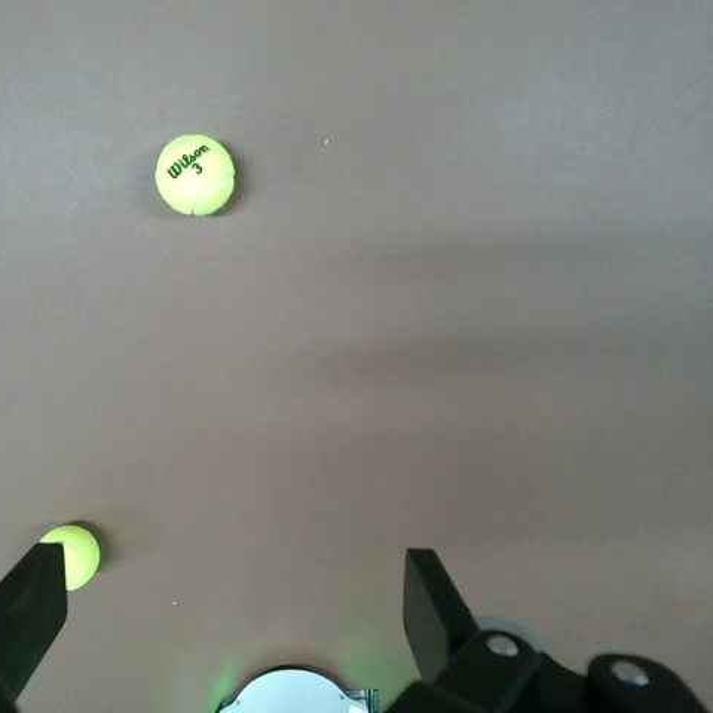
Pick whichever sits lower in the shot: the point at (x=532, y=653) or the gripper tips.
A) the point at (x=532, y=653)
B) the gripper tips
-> A)
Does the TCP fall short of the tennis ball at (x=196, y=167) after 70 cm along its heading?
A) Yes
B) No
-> B)
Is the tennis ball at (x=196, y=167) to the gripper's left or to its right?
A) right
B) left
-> B)
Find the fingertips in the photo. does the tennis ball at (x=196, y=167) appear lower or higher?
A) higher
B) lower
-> A)
